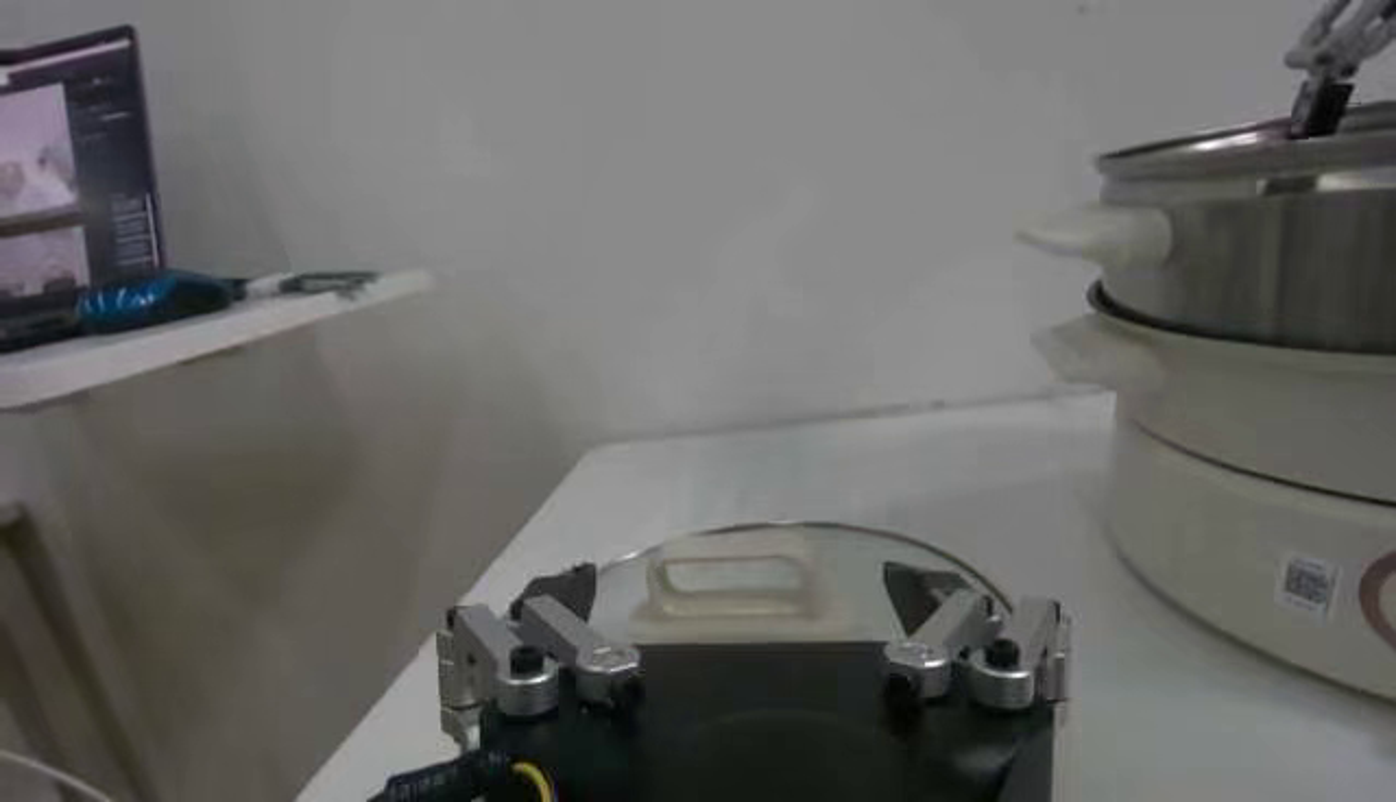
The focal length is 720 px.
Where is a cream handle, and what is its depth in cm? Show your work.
Position in the image: (1117, 238)
Edge pixels: (1017, 236), (1172, 236)
Size in the image = 1172 - 1017 = 155 px
Actual size: about 6.9 cm
Distance from the camera = focal length * actual size / size in the image = 720 * 6.9 / 155 = 32.1 cm
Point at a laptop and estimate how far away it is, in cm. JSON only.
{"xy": [79, 208], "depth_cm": 64.6}
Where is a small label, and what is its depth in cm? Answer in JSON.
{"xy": [1305, 589], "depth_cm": 27.8}
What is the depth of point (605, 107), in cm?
65.6
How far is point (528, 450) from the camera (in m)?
0.78
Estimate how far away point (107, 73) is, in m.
0.64
